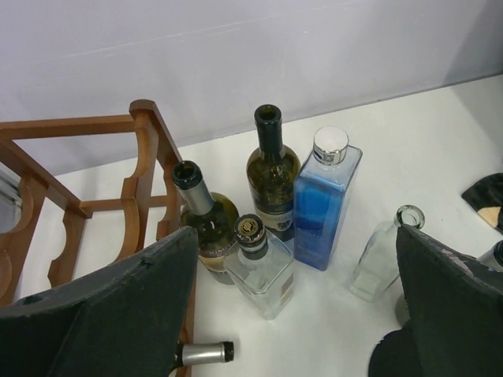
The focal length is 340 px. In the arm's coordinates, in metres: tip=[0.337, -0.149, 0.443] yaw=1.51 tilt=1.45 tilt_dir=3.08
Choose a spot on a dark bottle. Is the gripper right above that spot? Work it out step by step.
Dark bottle: at (273, 165)
Going straight down, the gripper lands at: (296, 355)
Gap right in the picture ~ -0.029 m
Gap up in the picture ~ 0.194 m
Picture right, in the arm's axes = (cos(yaw), sin(yaw)) = (cos(1.51), sin(1.51)) = (0.061, 0.998)
Picture up, in the arm's axes = (-sin(yaw), cos(yaw)) = (-0.998, 0.061)
Move = gap right * picture right + gap up * picture up = -0.029 * (0.061, 0.998) + 0.194 * (-0.998, 0.061) = (-0.195, -0.017) m
New position = tip + move = (0.337, -0.149) + (-0.195, -0.017) = (0.142, -0.166) m
Length of the move = sqrt((-0.195)**2 + (-0.017)**2) = 0.196 m
Lined up (within 0.02 m)? 0.196 >= 0.02, so no
